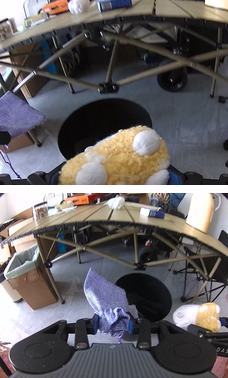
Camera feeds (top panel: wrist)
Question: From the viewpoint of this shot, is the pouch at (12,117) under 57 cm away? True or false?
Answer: true

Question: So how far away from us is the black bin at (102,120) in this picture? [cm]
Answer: 48

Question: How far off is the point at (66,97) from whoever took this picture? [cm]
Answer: 102

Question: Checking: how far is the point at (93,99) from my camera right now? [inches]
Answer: 37

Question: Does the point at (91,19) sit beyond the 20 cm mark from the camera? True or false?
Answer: true

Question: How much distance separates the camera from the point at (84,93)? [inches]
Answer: 40

